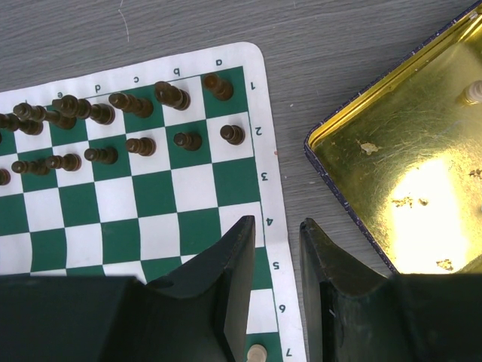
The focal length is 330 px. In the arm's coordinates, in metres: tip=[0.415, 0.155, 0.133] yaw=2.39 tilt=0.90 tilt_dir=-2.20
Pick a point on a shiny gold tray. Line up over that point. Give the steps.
Shiny gold tray: pixel (464, 180)
Where the gripper would land: (298, 209)
Offset right in the image ≈ 0.125 m
Offset up in the image ≈ 0.023 m
Image right, in the arm's axes = (cos(yaw), sin(yaw)) = (cos(2.39), sin(2.39)) = (-0.731, 0.683)
Image up, in the arm's axes = (-sin(yaw), cos(yaw)) = (-0.683, -0.731)
Move = offset right × image right + offset up × image up = 0.125 × (-0.731, 0.683) + 0.023 × (-0.683, -0.731) = (-0.107, 0.069) m
Target = tip + move = (0.415, 0.155) + (-0.107, 0.069) = (0.308, 0.224) m
Length of the move = √((-0.107)² + 0.069²) = 0.127 m
Already lined up (within 0.02 m)? 0.127 ≥ 0.02, so no
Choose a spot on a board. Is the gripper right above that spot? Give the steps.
Board: pixel (120, 219)
Where the gripper would land: (298, 209)
Offset right in the image ≈ -0.157 m
Offset up in the image ≈ -0.010 m
Image right, in the arm's axes = (cos(yaw), sin(yaw)) = (cos(2.39), sin(2.39)) = (-0.731, 0.683)
Image up, in the arm's axes = (-sin(yaw), cos(yaw)) = (-0.683, -0.731)
Move = offset right × image right + offset up × image up = -0.157 × (-0.731, 0.683) + (-0.010) × (-0.683, -0.731) = (0.122, -0.100) m
Target = tip + move = (0.415, 0.155) + (0.122, -0.100) = (0.537, 0.055) m
Length of the move = √(0.122² + (-0.100)²) = 0.158 m
Lined up (within 0.02 m)? 0.158 ≥ 0.02, so no
